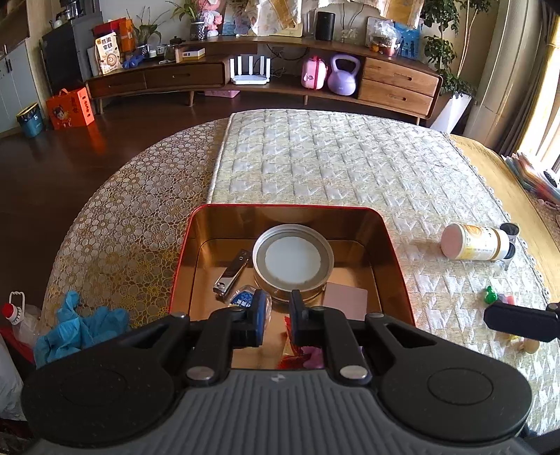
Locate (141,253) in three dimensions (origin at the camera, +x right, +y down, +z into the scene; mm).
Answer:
(-158, 23, 277)

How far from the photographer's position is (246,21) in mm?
1288

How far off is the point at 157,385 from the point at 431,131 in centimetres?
68.5

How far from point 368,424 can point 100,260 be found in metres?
0.323

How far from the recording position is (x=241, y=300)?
21.8 cm

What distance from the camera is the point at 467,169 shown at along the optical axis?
434 mm

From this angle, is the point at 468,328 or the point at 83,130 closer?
the point at 468,328

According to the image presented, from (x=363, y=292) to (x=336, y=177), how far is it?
7.69 inches

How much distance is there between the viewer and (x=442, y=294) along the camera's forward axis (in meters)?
0.253

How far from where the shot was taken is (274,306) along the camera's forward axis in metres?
0.238

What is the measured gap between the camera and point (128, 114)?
5.078 feet

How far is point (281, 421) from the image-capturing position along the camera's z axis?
1.76 inches

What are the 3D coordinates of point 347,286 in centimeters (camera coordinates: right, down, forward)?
(6.6, 5.0, 23.6)

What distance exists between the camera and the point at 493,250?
254 mm

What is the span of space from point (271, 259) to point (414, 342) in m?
0.176

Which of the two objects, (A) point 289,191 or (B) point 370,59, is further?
(B) point 370,59

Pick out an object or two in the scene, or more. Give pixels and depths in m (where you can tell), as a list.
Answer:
- blue cloth [81, 325]: 0.186 m
- pink card [344, 300]: 0.227 m
- red tin [280, 207]: 0.243 m
- small blue-labelled bottle [245, 299]
- nail clipper [233, 270]: 0.246 m
- yellow-and-white bottle [476, 242]: 0.253 m

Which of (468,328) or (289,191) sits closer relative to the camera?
(468,328)
